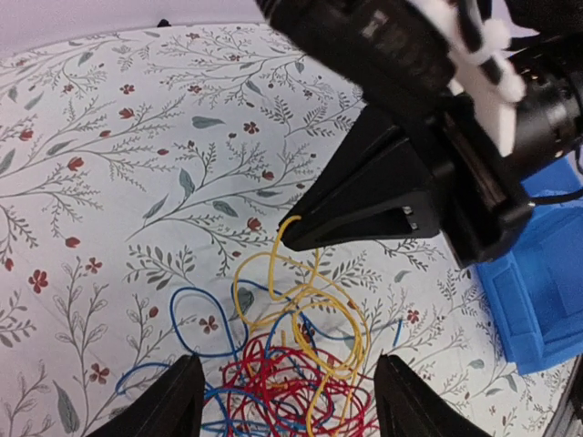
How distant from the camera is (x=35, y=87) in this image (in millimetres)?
244

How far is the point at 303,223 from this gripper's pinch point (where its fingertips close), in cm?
7.0

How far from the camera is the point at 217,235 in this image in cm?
23.3

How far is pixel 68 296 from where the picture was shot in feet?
0.562

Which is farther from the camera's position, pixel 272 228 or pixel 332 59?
pixel 272 228

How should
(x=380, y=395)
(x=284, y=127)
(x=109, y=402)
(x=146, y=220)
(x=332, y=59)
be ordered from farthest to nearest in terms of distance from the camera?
(x=284, y=127) > (x=146, y=220) > (x=109, y=402) > (x=380, y=395) > (x=332, y=59)

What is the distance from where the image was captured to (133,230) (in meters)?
0.212

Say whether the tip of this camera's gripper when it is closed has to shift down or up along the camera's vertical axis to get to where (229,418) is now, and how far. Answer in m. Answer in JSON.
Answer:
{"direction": "down", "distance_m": 0.079}

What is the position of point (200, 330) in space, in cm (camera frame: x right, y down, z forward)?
(-5.9, 7.8, 19.3)

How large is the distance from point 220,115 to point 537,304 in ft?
1.508

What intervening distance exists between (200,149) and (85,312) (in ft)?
0.552

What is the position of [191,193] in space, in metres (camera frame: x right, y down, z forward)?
(-0.079, -0.017, 0.244)

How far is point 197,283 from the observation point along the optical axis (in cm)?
20.9

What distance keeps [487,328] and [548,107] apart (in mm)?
263

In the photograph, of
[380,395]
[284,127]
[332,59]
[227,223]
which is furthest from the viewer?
[284,127]

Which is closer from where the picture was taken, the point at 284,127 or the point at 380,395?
the point at 380,395

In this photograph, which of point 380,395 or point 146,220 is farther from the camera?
point 146,220

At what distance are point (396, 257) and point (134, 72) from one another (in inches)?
13.39

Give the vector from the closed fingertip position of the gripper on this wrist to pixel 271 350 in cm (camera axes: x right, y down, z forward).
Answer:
(-1.2, 4.2, 10.6)

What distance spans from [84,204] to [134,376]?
13.5 centimetres

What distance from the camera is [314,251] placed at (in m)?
0.252

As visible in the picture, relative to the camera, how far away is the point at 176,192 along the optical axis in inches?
9.45

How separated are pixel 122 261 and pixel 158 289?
0.033 m

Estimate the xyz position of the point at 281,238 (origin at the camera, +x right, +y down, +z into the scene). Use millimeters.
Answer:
(-4, 12, 155)

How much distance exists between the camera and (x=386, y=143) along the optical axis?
0.117 meters

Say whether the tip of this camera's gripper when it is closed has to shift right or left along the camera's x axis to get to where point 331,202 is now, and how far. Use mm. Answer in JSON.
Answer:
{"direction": "right", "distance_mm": 18}

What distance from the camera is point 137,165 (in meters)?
0.240
